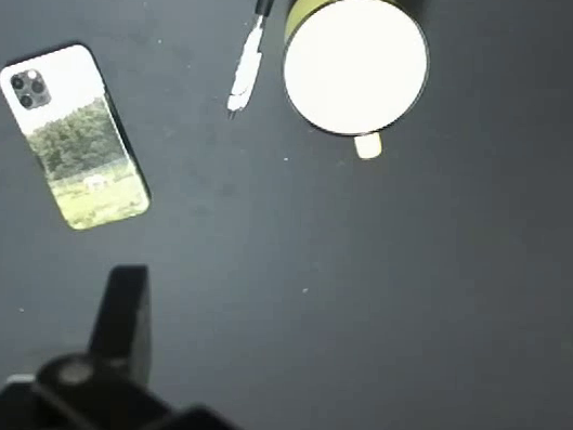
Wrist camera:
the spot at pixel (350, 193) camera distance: 66.7 cm.
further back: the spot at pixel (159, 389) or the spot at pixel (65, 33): The spot at pixel (159, 389).
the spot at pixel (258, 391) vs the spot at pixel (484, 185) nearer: The spot at pixel (484, 185).
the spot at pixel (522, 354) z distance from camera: 75.9 cm.
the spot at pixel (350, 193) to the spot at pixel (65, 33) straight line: 26.2 cm.
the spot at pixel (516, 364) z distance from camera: 76.5 cm.
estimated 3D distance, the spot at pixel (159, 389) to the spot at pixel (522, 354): 34.3 cm.
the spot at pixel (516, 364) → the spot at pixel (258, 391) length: 24.3 cm.
